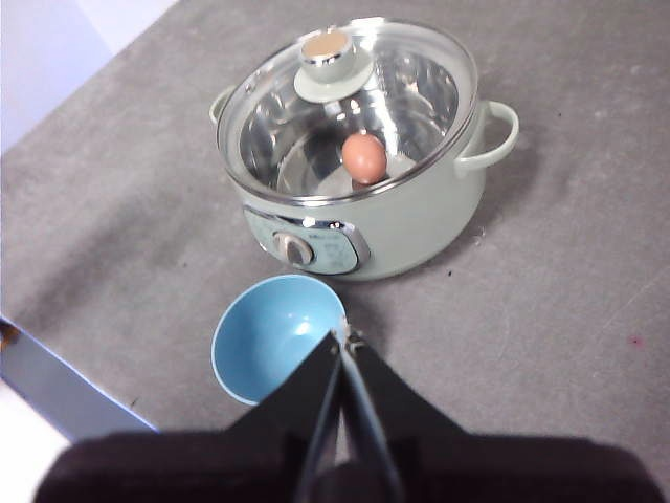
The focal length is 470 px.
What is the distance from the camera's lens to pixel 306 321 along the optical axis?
1.465ft

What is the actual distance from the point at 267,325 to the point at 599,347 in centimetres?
28.5

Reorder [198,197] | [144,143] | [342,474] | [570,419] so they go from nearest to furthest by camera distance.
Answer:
[342,474] → [570,419] → [198,197] → [144,143]

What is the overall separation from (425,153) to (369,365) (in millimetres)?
422

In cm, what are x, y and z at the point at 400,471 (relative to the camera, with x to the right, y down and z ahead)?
(0.8, 3.2, 6.8)

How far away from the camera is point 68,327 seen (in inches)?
20.91

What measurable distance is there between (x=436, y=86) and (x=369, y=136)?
0.253 ft

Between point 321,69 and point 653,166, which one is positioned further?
point 653,166

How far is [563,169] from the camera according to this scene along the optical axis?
0.489 meters

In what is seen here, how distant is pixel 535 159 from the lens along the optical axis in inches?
19.87

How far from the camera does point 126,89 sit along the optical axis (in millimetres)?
800

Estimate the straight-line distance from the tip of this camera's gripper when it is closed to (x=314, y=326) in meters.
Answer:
0.313

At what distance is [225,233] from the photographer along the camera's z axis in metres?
0.556

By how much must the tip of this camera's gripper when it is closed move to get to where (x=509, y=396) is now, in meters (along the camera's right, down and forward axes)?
(0.132, 0.091, 0.244)

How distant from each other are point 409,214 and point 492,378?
15.1 cm

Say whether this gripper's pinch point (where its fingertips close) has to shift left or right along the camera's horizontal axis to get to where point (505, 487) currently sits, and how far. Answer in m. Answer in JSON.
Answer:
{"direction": "right", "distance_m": 0.018}

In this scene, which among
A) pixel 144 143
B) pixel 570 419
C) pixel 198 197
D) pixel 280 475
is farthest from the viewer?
pixel 144 143

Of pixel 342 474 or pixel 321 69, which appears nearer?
pixel 342 474

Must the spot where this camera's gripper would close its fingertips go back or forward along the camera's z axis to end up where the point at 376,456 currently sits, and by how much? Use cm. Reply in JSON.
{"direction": "back", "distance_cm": 5.0}

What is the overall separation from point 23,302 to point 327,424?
0.608 meters

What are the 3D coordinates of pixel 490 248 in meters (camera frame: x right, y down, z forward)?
(0.142, -0.001, 0.458)

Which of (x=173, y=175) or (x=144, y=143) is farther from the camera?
(x=144, y=143)

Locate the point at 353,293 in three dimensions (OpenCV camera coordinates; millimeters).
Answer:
(10, 44, 467)

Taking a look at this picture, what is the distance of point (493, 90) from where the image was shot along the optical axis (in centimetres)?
57.9

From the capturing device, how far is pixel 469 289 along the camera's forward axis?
0.439 m

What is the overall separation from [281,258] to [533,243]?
23.9cm

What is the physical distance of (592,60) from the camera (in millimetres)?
567
